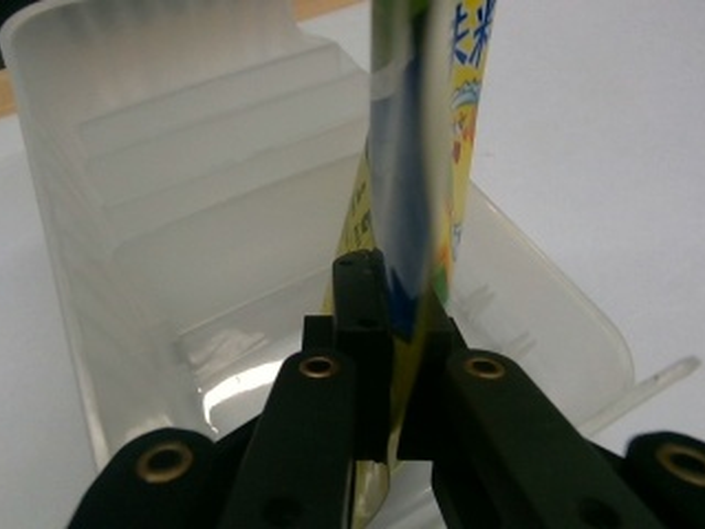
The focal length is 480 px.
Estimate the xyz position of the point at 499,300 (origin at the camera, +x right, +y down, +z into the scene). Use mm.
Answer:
(66, 17, 221)

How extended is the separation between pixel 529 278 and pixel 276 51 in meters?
0.17

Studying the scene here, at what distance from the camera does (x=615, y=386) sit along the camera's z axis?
19.9 cm

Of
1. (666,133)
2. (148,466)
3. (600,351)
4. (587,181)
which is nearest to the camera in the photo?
(148,466)

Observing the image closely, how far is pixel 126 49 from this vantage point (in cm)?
20.9

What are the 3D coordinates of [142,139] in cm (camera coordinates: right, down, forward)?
(-8.7, -5.1, 19.2)

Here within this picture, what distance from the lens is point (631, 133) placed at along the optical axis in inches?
11.40

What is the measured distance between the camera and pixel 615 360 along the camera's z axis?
20.6 cm

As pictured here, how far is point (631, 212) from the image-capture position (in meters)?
0.25

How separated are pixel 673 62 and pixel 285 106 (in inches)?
11.05

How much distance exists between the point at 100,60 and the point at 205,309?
0.397 feet

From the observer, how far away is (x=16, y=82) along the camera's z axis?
158 millimetres

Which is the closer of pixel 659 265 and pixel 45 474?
pixel 45 474

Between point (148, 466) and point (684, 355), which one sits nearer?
point (148, 466)

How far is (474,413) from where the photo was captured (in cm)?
6.5

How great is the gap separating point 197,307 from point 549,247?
0.17 metres

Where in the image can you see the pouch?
(426, 142)

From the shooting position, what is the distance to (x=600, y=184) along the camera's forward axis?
265 millimetres
